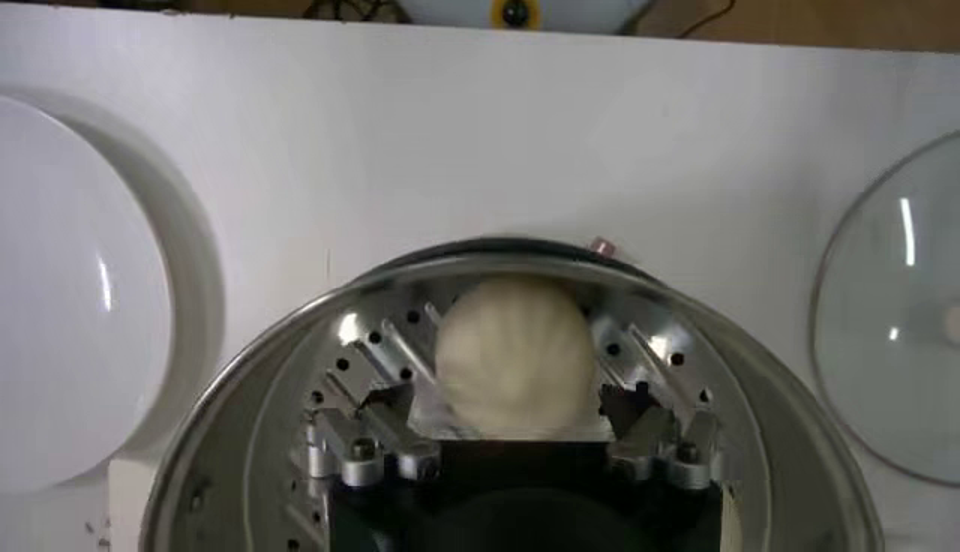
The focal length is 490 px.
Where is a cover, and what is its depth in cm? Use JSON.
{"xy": [902, 330], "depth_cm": 38.7}
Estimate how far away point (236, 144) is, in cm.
38.8
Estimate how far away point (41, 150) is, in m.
0.378
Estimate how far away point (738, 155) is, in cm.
37.8
